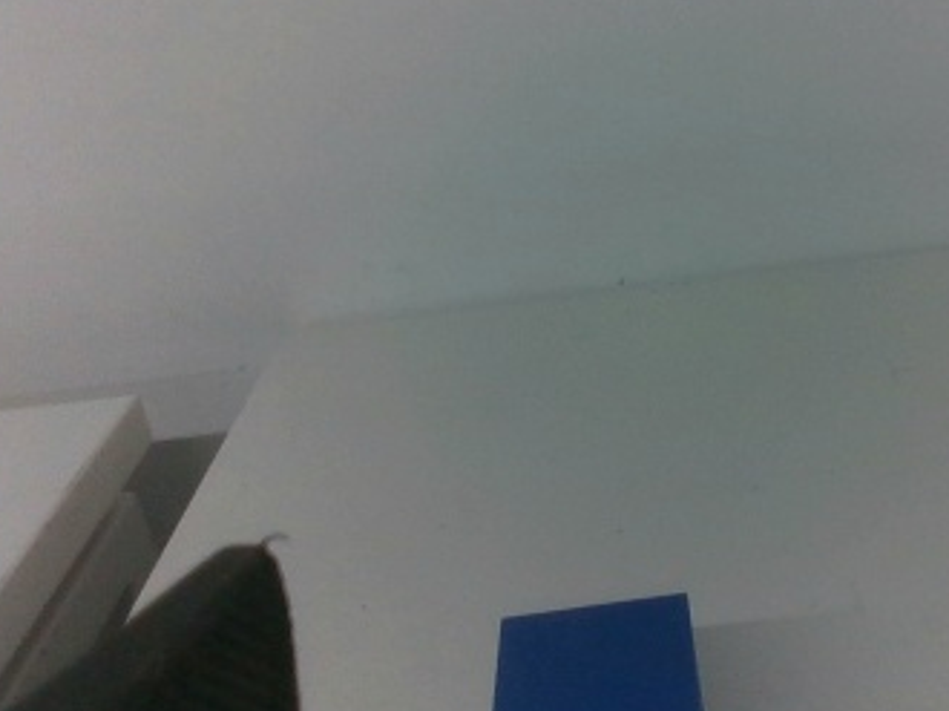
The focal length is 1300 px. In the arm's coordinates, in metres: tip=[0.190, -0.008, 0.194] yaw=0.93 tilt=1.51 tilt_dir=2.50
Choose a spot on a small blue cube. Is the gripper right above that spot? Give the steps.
Small blue cube: at (599, 700)
Going straight down, the gripper lands: below the picture
Gap right in the picture ≈ -0.033 m
Gap up in the picture ≈ 0.146 m
Picture right, in the arm's axes = (cos(yaw), sin(yaw)) = (cos(0.93), sin(0.93)) = (0.598, 0.802)
Picture up, in the arm's axes = (-sin(yaw), cos(yaw)) = (-0.802, 0.598)
Move = gap right * picture right + gap up * picture up = -0.033 * (0.598, 0.802) + 0.146 * (-0.802, 0.598) = (-0.137, 0.061) m
New position = tip + move = (0.190, -0.008) + (-0.137, 0.061) = (0.053, 0.053) m
Length of the move = sqrt((-0.137)^2 + 0.061^2) = 0.150 m
Lined up (within 0.02 m)? 0.150 >= 0.02, so no
